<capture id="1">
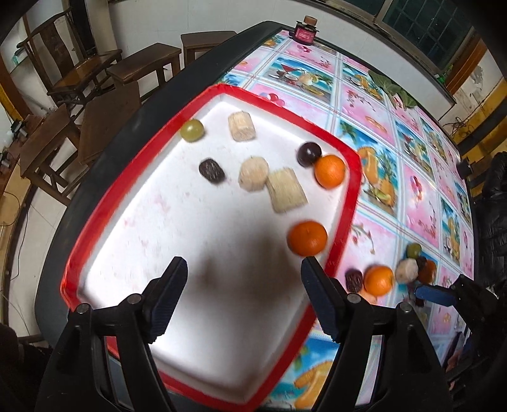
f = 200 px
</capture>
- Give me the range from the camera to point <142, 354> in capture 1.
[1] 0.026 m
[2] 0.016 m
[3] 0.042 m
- [3]
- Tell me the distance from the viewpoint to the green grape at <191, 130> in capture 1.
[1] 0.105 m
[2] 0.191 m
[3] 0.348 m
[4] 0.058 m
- [2]
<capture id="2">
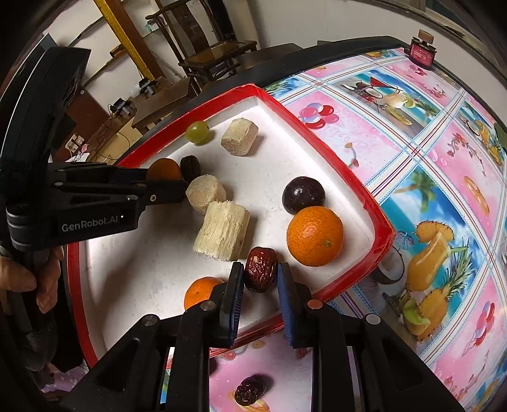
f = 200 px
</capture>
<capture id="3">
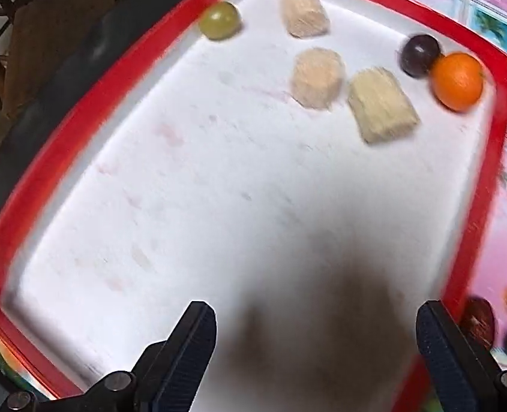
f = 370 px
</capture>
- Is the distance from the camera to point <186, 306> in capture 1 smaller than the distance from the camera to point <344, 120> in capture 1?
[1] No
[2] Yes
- [2]
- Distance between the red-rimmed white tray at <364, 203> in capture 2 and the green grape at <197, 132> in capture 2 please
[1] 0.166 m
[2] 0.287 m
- [1]
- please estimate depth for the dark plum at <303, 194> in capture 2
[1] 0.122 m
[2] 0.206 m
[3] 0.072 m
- [1]
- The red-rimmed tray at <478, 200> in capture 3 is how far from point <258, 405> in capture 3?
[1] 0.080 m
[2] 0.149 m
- [2]
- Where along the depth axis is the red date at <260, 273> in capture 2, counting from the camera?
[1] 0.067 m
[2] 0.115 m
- [2]
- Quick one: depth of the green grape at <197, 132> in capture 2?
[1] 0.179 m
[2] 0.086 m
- [1]
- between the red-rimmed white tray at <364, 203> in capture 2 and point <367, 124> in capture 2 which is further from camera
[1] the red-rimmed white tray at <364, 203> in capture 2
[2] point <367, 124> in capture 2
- [2]
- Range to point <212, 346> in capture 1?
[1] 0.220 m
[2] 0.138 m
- [2]
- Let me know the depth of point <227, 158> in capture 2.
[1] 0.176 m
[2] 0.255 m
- [1]
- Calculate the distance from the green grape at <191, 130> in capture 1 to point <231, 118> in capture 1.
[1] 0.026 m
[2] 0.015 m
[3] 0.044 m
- [3]
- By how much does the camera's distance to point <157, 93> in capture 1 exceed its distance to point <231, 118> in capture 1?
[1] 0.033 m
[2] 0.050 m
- [1]
